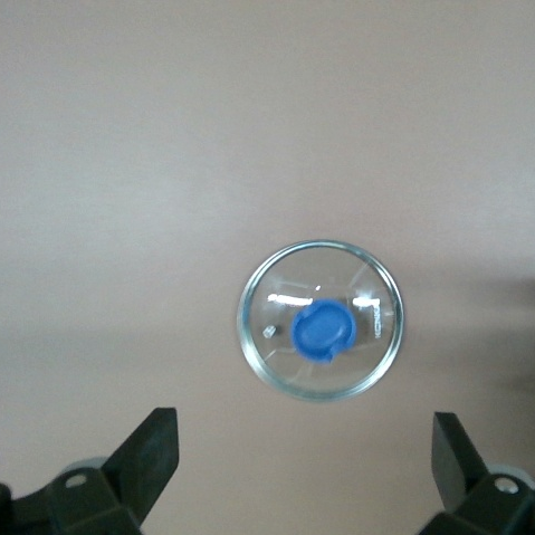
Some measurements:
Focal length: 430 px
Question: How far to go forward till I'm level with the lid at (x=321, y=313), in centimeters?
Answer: 23.7

